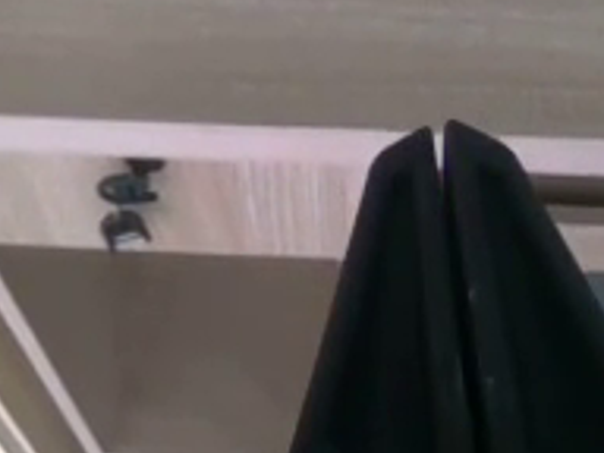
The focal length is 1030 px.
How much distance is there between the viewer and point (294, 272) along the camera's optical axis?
115.0cm

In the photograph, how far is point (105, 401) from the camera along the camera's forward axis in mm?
1002

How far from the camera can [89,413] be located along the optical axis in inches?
37.22

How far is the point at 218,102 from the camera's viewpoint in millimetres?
507

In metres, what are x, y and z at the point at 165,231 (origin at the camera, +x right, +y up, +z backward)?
(-0.079, -0.003, -0.605)

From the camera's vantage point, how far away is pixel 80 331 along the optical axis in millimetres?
905

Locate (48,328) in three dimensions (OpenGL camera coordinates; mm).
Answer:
(-196, -80, -819)

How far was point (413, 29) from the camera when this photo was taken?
20.95 inches

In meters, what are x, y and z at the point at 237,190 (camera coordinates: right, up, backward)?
(-0.035, 0.019, -0.571)

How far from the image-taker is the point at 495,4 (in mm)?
542

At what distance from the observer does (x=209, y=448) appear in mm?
1040

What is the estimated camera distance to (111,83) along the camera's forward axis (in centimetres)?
51.7

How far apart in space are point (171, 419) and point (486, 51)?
64.2 cm
